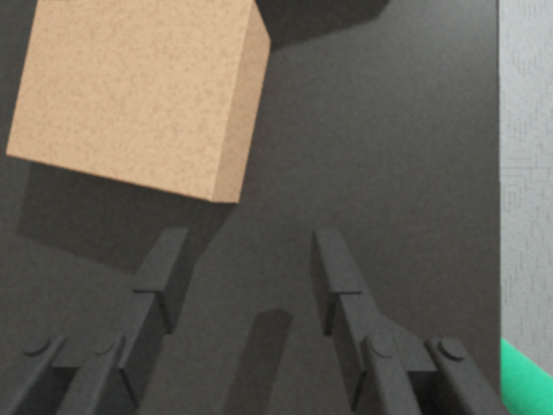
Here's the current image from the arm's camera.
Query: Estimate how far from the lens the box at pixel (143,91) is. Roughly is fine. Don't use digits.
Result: Twelve centimetres.
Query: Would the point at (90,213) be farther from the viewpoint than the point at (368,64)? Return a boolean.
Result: True
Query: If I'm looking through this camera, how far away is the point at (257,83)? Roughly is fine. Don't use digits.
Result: Thirteen centimetres.
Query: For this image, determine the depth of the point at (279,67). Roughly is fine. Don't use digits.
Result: Fourteen centimetres.
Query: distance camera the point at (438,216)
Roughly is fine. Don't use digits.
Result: Twelve centimetres.
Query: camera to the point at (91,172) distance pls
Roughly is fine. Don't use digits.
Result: Twelve centimetres.
